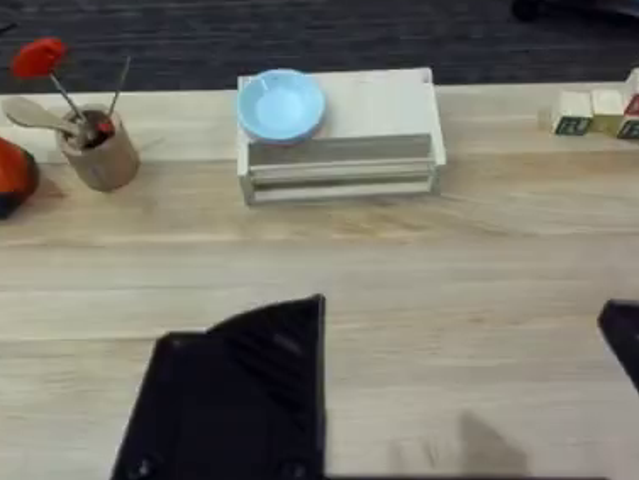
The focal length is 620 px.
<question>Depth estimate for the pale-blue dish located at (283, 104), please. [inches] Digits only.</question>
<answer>22.2</answer>
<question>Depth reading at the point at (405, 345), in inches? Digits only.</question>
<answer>20.7</answer>
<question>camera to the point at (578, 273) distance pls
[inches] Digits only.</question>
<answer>21.7</answer>
